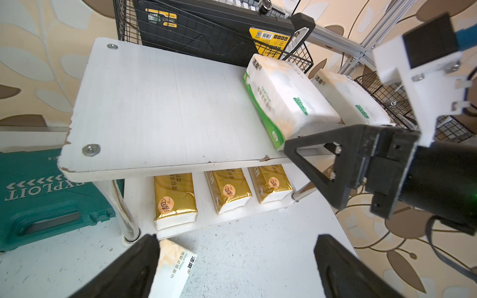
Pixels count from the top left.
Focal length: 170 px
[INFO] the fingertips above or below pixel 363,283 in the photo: Above
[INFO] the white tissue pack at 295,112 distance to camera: 189 mm
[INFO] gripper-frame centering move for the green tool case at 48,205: Left 378 mm, down 157 mm
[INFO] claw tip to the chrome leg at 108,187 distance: 149 mm
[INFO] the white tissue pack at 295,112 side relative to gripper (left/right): Right
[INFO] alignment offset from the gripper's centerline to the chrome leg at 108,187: Left 130 mm, down 20 mm
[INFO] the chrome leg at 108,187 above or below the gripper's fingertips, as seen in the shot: Above
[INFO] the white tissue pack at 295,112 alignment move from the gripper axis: Right 66 mm, up 37 mm
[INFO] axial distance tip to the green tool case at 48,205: 186 mm
